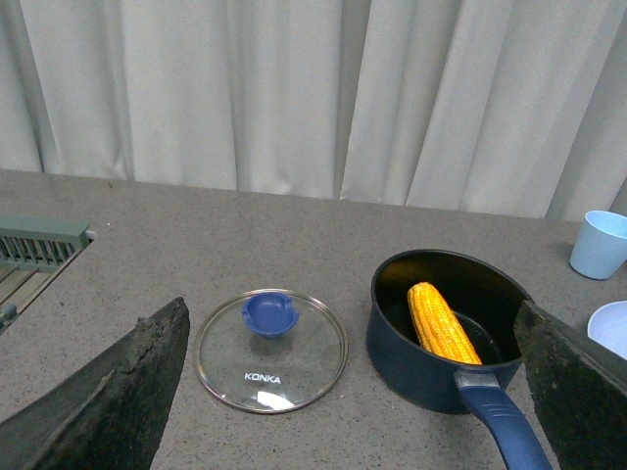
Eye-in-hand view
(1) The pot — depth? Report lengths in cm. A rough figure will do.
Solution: 36 cm.
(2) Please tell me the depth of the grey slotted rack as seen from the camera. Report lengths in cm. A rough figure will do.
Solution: 60 cm.
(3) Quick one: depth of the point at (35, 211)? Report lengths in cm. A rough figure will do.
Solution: 65 cm.
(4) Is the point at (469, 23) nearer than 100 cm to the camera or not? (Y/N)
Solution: Y.
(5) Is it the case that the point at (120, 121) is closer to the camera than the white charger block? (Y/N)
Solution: Not in frame.
